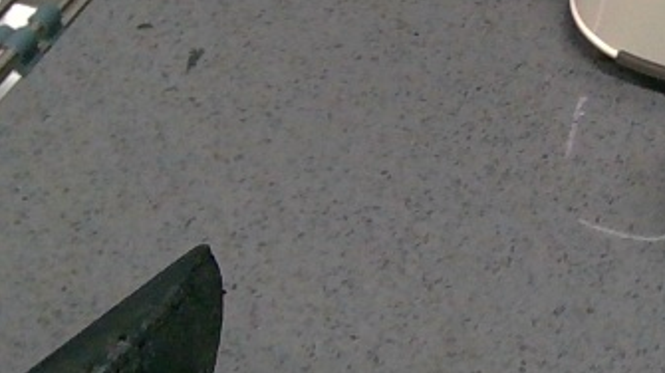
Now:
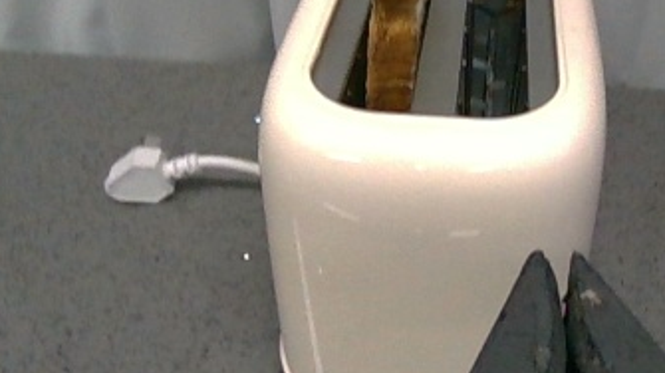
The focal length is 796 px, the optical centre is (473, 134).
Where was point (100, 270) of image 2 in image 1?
out of view
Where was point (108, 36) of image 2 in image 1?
out of view
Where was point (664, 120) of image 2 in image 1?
out of view
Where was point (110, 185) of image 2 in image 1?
out of view
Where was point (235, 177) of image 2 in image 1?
out of view
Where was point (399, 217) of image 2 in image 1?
out of view
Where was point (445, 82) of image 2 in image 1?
out of view
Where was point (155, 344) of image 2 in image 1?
out of view
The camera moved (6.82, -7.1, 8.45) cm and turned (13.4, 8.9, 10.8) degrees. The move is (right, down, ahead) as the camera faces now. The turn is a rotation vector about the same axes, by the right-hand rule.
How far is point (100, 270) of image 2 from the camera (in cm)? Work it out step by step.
In image 1: out of view, so can't triangulate
Depth by eye ~ 42.2 cm
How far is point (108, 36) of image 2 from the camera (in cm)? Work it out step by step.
In image 1: out of view, so can't triangulate
Depth by eye ~ 60.1 cm
